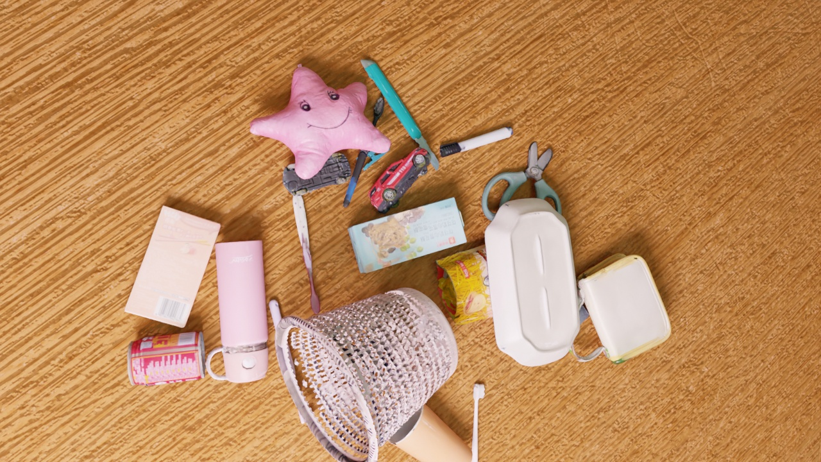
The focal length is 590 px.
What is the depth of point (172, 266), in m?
0.82
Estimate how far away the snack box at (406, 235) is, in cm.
91.3
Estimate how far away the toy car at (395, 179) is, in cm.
91.1
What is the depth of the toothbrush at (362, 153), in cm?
90.4
